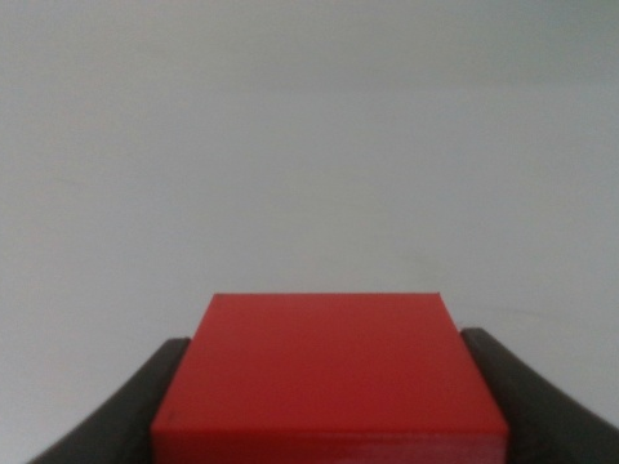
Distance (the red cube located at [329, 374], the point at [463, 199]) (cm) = 15
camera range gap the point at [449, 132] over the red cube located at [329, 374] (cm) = 12
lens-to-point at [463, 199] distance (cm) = 22
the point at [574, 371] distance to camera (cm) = 24
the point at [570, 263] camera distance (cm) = 23
